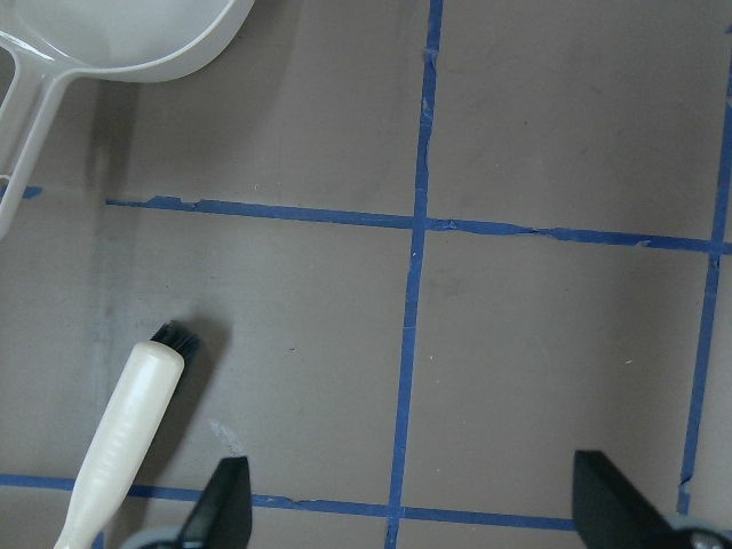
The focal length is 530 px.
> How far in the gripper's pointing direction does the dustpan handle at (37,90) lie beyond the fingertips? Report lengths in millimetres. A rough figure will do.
213 millimeters.
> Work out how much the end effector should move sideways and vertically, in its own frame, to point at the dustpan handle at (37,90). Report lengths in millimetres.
235 millimeters left, then 159 millimeters up.
